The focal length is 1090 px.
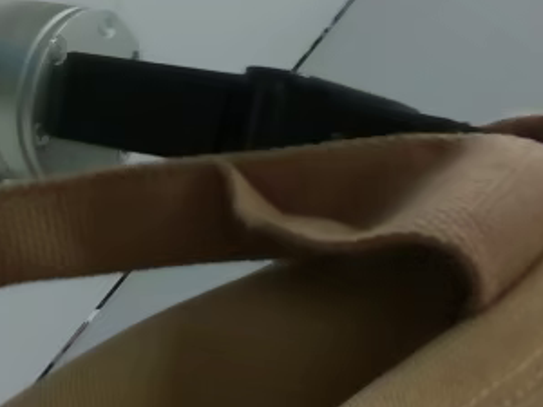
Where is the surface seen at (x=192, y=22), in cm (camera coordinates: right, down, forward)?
(-6.4, -14.8, 89.2)

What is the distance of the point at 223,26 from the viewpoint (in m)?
0.91

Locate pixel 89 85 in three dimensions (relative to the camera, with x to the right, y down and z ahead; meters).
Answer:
(-0.046, -0.030, 0.276)

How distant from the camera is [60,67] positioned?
0.931 feet

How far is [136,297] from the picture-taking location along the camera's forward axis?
35.50 inches

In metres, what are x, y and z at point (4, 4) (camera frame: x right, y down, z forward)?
(-0.075, -0.056, 0.305)

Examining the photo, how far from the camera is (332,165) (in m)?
0.22

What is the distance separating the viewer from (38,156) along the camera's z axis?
0.29 metres

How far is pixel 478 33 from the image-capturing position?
0.86m

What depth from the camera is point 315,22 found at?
37.97 inches

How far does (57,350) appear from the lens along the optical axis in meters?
0.91

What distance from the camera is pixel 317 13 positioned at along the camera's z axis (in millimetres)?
963
